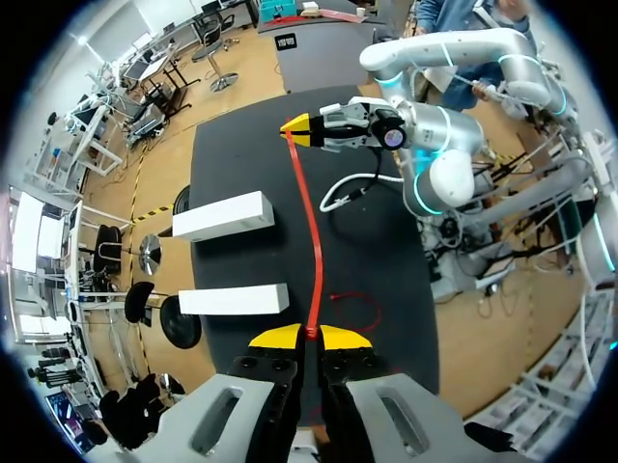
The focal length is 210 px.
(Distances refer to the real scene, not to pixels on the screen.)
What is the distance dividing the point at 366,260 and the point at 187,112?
100.24 inches

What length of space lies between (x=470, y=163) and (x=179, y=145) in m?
2.321

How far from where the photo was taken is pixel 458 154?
0.284 meters

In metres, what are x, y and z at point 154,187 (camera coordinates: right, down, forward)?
(-1.603, -0.516, 1.559)

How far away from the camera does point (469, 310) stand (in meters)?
1.147

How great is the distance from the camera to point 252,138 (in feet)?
2.062

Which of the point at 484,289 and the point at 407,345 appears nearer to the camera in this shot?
the point at 407,345

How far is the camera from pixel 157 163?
161.8 centimetres

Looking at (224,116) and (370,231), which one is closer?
(370,231)

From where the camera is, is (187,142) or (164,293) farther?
(187,142)

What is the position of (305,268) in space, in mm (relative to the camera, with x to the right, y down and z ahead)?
(-22, 80, 539)

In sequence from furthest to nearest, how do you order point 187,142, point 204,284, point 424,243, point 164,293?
1. point 187,142
2. point 164,293
3. point 424,243
4. point 204,284

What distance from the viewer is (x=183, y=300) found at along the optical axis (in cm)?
43.5

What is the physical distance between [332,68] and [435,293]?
1967 millimetres

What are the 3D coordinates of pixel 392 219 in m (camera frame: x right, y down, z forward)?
(0.221, -0.054, 0.545)

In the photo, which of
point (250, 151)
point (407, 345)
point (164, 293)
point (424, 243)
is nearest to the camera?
point (407, 345)

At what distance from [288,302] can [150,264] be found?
167.1 centimetres

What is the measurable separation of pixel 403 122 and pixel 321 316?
0.478 meters

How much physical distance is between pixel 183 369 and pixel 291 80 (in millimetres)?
2749

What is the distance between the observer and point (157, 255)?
143.1cm

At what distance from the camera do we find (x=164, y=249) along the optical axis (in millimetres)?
1446

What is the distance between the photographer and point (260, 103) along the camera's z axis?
26.00 inches

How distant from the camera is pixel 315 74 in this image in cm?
140.3
